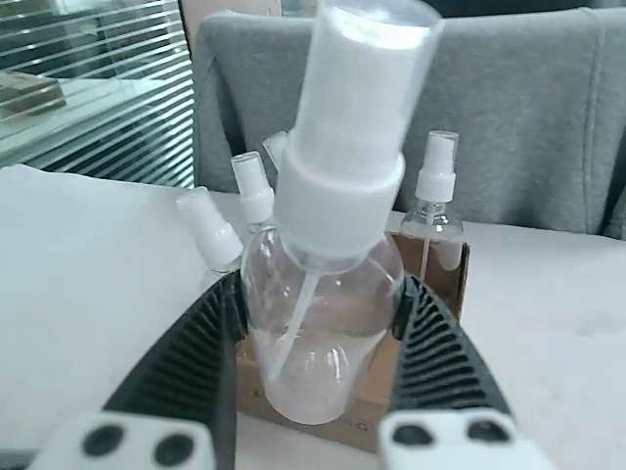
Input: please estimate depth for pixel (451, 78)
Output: 41.1cm.
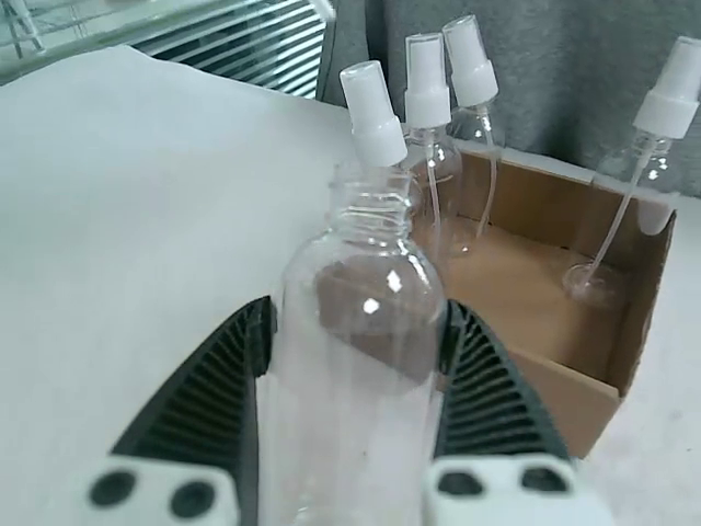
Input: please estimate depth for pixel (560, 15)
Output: 39.8cm.
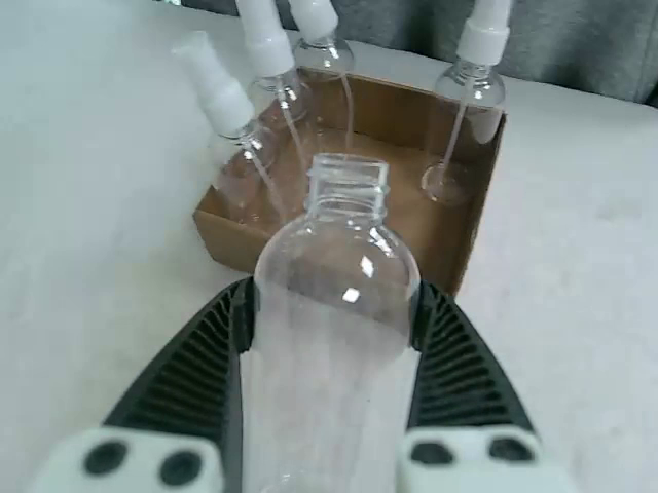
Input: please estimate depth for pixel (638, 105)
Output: 41.7cm.
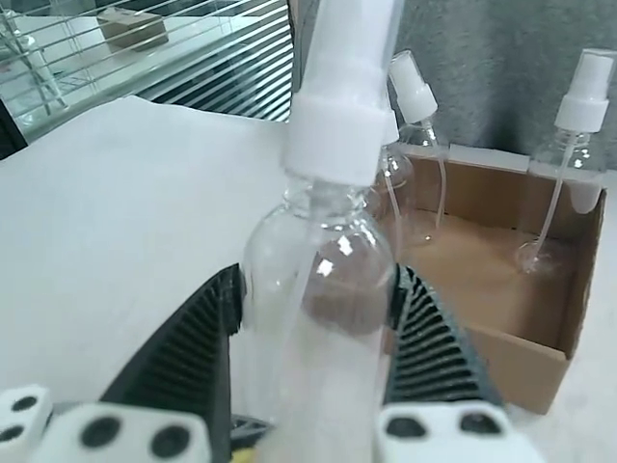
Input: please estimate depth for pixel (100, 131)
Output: 67.1cm.
